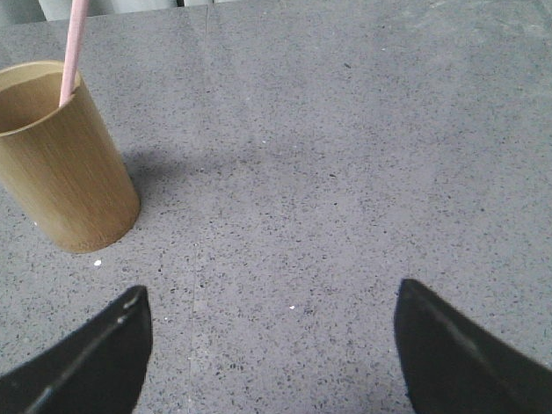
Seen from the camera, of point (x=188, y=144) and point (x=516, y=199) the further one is point (x=188, y=144).
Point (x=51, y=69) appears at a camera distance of 30.4 centimetres.
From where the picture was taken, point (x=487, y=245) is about 33.4 centimetres away.
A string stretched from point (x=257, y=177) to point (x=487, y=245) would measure 19.7 centimetres.
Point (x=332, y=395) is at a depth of 27.5 centimetres.
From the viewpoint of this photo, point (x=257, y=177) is 39.7 centimetres away.
